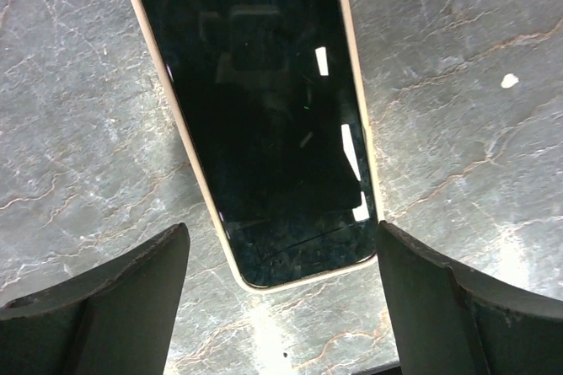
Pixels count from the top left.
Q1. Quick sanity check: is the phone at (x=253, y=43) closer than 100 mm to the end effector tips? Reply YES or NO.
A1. YES

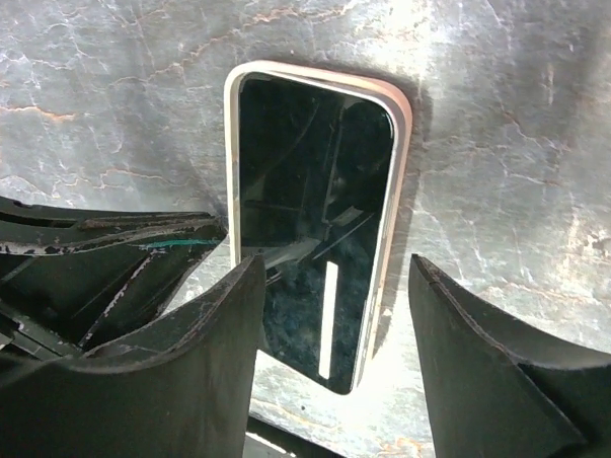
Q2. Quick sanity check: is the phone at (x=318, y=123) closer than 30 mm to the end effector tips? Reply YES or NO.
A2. NO

